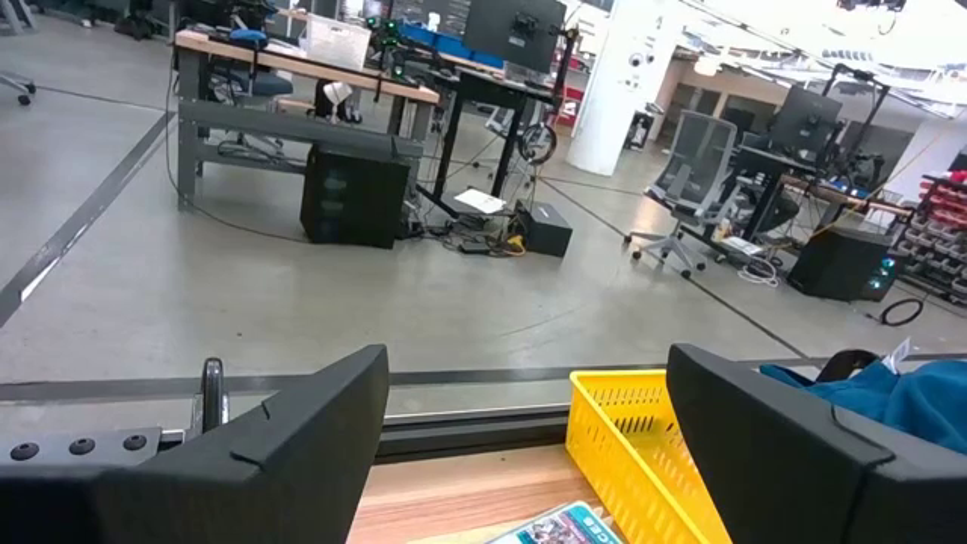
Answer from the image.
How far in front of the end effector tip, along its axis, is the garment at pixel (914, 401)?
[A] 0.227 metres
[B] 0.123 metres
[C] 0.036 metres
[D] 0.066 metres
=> [A] 0.227 metres
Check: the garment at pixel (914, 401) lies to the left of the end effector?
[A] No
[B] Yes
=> [A] No
